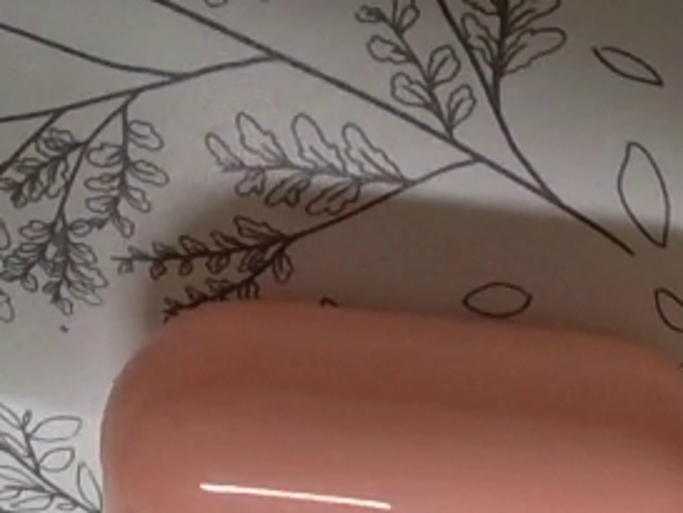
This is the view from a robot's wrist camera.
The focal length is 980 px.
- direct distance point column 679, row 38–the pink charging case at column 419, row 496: 4.4 centimetres
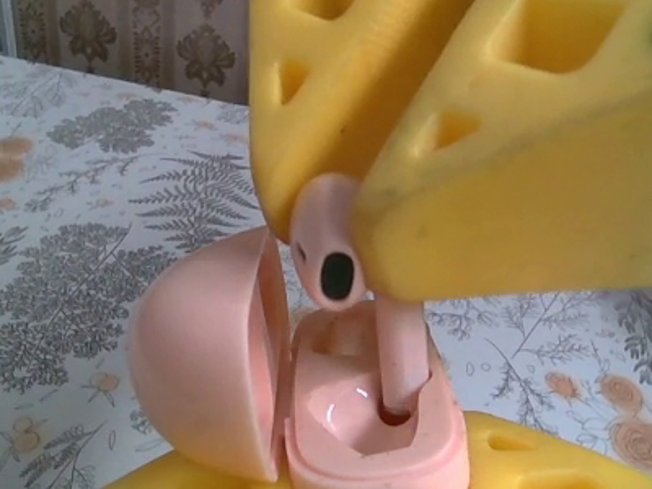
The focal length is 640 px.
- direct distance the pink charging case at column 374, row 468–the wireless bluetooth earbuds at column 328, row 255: 2.2 centimetres
